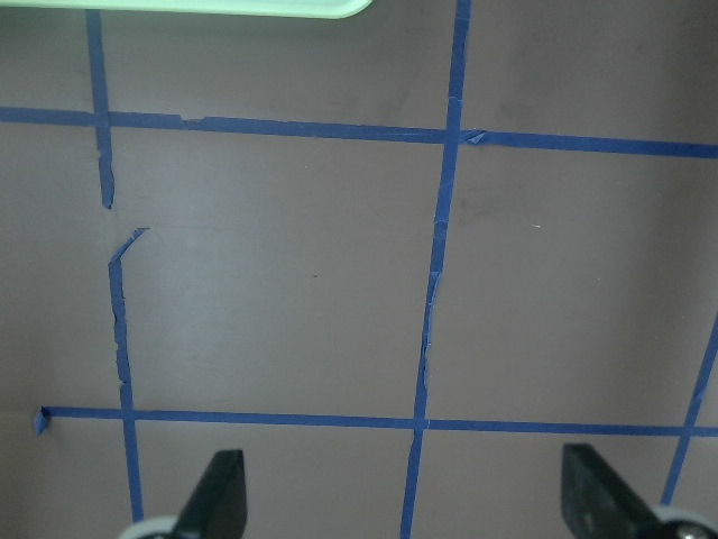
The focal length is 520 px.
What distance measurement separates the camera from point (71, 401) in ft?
1.403

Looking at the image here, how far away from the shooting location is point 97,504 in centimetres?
46.2

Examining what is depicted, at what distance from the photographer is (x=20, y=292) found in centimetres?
39.6

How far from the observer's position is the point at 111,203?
0.377 metres

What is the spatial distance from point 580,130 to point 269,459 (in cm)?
36.3

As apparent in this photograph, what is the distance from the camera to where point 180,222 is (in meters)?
0.383

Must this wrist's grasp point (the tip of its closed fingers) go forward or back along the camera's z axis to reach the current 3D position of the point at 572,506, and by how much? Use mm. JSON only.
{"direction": "back", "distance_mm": 23}

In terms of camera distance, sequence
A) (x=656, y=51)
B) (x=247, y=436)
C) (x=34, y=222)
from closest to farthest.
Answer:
(x=656, y=51)
(x=34, y=222)
(x=247, y=436)

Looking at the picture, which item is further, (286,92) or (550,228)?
(550,228)

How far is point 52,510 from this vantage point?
0.463 m

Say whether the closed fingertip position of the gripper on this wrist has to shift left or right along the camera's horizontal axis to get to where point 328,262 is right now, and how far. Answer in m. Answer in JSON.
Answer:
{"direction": "left", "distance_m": 0.037}

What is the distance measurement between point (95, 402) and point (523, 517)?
0.391 m

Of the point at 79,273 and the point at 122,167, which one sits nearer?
the point at 122,167

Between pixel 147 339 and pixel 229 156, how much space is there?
161 millimetres

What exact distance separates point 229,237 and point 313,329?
0.097 meters

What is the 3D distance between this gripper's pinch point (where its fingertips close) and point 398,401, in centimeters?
28.2

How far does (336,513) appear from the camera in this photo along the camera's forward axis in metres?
0.473

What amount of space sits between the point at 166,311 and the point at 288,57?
21.0 cm

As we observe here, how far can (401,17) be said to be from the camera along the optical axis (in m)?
0.344

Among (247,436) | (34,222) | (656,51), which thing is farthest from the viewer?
(247,436)

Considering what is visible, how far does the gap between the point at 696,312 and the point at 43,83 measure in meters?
0.516

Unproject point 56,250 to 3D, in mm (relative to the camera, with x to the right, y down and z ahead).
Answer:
(-226, -15, 387)

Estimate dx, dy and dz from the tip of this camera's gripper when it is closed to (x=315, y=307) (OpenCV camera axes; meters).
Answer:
(-0.047, -0.030, 0.247)

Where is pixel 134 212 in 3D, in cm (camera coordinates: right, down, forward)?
(-16.5, -4.3, 38.0)

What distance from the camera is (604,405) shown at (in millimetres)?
445

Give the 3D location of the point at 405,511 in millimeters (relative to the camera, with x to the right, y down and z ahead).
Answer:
(41, 219, 474)

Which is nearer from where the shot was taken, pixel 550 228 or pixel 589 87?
pixel 589 87
